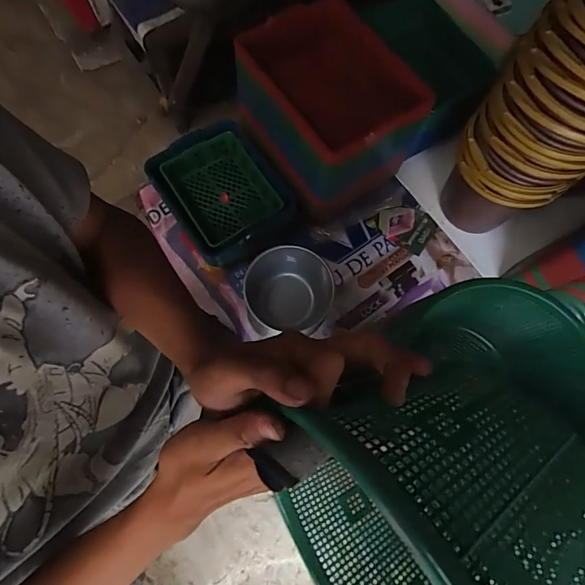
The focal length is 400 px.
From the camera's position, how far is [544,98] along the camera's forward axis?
679mm

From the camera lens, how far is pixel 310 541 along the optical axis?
1.203 ft

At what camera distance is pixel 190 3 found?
4.014 ft

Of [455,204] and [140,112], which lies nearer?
[455,204]

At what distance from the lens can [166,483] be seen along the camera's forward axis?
11.35 inches

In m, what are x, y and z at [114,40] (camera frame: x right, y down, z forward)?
(-0.677, -0.961, 1.532)

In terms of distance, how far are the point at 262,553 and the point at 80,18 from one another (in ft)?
6.531

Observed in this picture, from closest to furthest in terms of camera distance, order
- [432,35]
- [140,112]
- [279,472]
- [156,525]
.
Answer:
[279,472]
[156,525]
[432,35]
[140,112]

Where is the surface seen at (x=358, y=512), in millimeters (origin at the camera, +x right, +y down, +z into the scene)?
(61, 203, 379)

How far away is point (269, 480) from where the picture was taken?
24.0cm

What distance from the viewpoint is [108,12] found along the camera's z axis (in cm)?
140.2

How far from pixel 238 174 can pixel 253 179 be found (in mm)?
55

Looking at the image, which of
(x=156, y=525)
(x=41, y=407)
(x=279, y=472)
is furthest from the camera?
(x=41, y=407)

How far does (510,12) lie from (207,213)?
0.953 metres

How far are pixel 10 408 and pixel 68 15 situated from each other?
71.30 inches

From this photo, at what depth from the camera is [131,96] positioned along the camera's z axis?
1.595 meters

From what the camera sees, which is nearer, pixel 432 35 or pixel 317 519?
pixel 317 519

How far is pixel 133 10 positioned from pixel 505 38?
3.494ft

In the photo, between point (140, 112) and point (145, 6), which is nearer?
point (145, 6)

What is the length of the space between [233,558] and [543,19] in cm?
154.3

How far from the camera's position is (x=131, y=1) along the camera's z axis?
3.970 ft

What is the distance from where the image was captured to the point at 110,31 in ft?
4.964

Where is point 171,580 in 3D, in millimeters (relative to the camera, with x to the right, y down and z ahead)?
(-364, 867, 1261)
